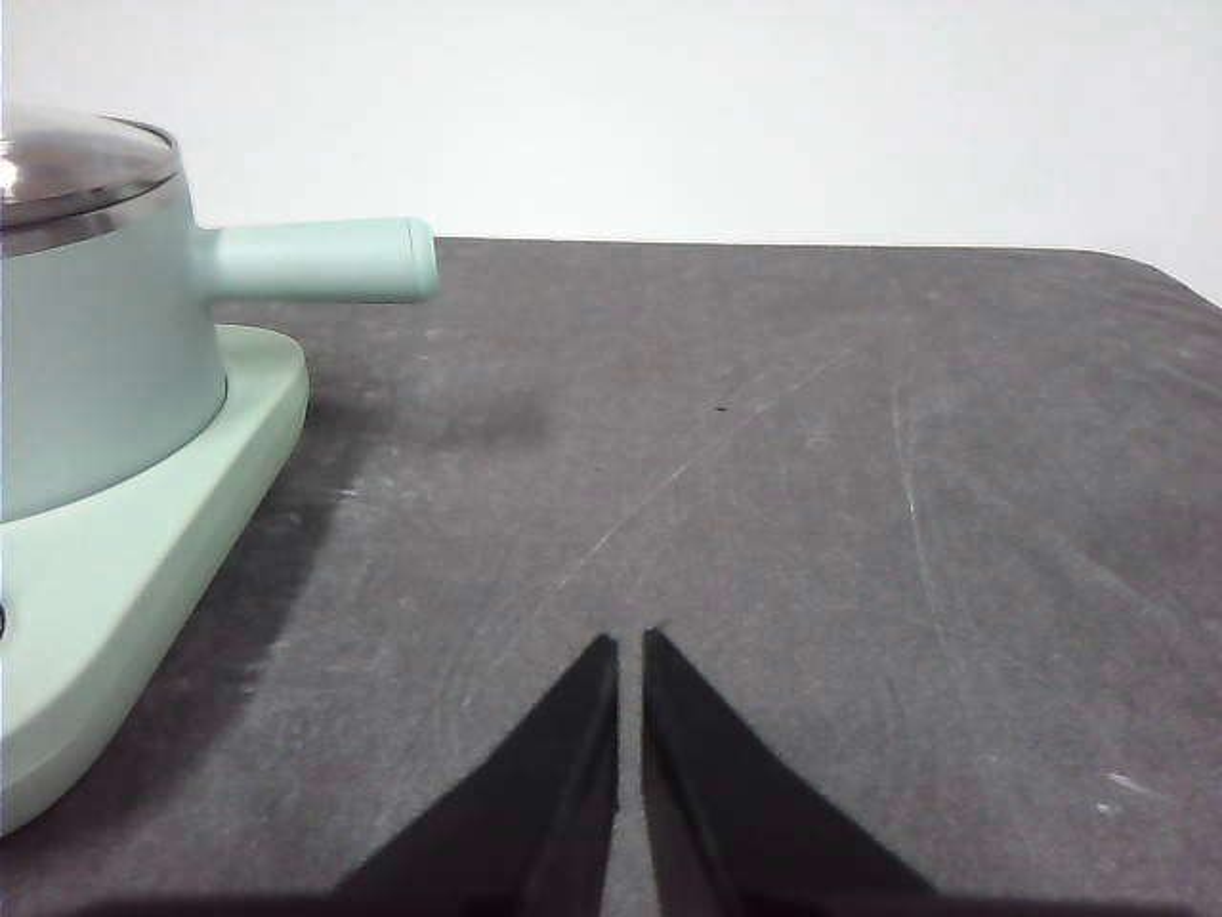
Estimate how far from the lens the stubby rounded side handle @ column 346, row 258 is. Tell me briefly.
The stubby rounded side handle @ column 346, row 258 sits about 12.2 inches away.
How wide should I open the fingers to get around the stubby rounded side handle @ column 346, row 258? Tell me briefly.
I'd say 1.1 inches.
